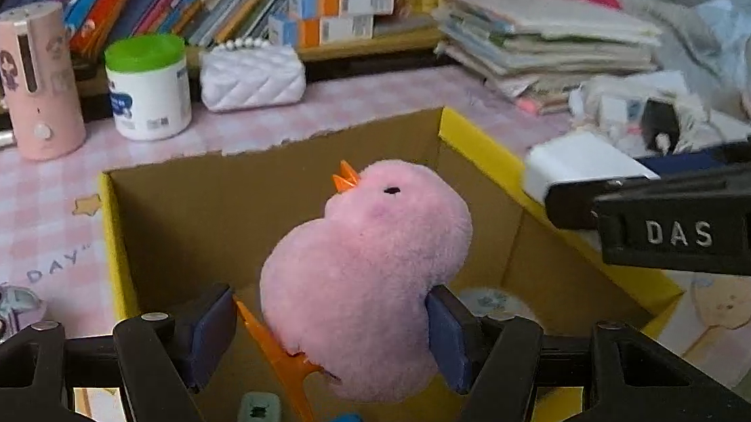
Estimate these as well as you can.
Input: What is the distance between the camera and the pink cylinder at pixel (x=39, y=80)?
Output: It's about 462 mm away.
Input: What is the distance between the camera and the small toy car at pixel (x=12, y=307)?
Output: It's about 279 mm away.
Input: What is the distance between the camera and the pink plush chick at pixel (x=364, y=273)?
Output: It's about 130 mm away.
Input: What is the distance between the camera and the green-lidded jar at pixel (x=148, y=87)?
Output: It's about 510 mm away.
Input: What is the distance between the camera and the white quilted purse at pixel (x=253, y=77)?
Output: It's about 588 mm away.
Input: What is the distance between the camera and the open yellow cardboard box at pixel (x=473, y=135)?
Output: It's about 335 mm away.
